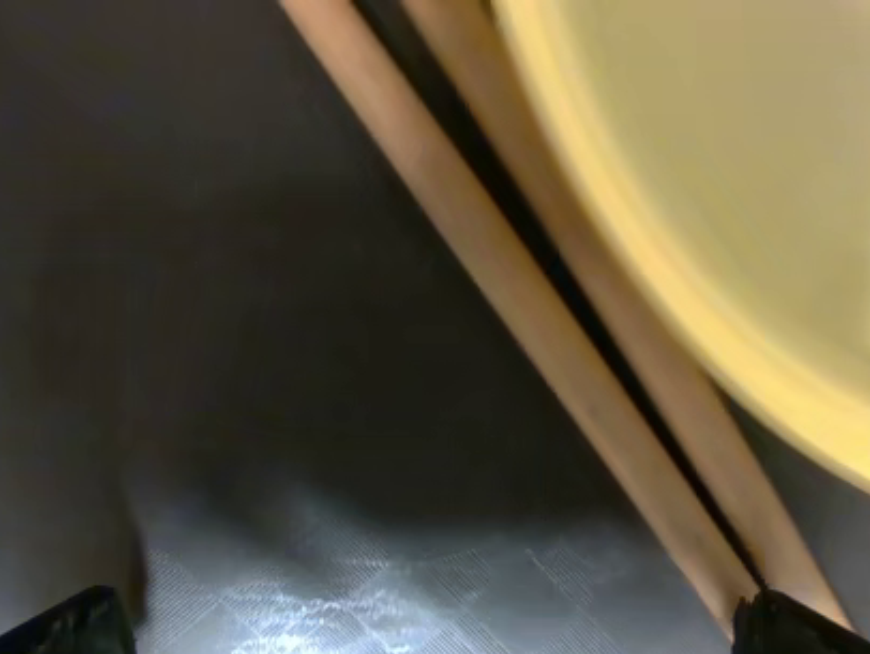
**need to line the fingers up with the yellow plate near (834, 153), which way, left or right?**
Right.

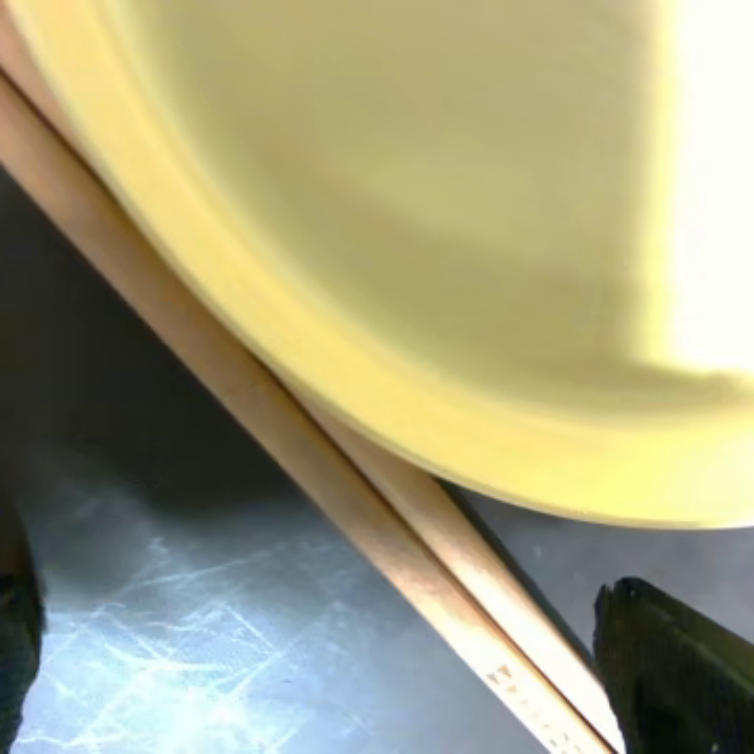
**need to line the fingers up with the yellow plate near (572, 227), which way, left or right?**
Right.

